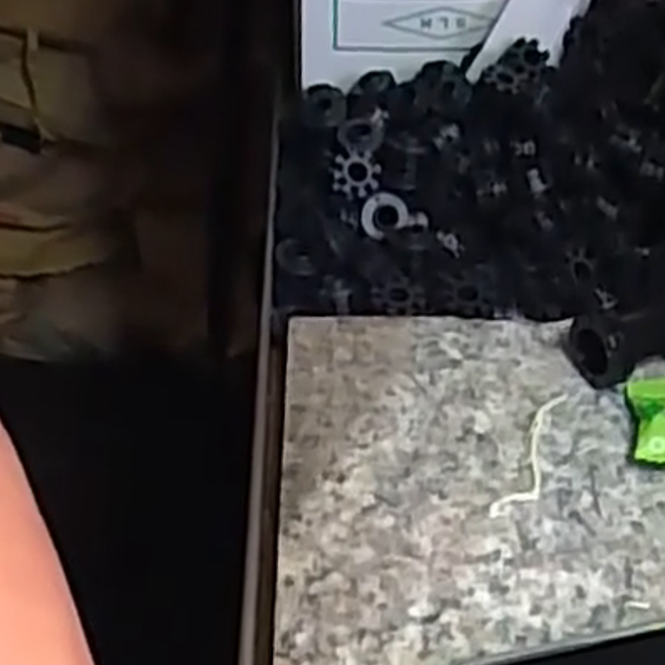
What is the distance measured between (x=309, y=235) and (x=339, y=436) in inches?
3.64

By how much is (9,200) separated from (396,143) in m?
0.92

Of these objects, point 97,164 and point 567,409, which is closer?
point 567,409

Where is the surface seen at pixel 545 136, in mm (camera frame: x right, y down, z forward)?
(84, -78, 432)

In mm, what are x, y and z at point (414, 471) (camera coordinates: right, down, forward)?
(25, 42, 338)

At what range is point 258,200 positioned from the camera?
116.9 centimetres

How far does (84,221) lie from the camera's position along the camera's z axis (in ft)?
4.16

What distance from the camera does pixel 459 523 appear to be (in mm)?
326

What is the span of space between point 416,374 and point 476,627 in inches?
3.56

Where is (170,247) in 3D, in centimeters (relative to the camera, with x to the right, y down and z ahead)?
(-19.3, -10.3, 133.0)

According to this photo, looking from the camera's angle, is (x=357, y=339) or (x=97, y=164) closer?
(x=357, y=339)

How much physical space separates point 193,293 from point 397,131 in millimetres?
959

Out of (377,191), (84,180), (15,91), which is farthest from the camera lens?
(84,180)

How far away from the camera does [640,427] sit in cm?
34.0

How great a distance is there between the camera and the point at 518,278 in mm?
405

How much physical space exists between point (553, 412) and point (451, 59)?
0.18m

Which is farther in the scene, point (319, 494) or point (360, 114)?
point (360, 114)

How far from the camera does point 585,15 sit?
457 millimetres

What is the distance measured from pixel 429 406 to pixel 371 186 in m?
0.11

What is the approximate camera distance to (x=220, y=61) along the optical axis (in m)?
0.96

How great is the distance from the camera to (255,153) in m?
1.08

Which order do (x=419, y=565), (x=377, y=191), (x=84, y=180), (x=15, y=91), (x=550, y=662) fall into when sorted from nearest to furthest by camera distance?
(x=550, y=662), (x=419, y=565), (x=377, y=191), (x=15, y=91), (x=84, y=180)

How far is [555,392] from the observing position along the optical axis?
35.9cm
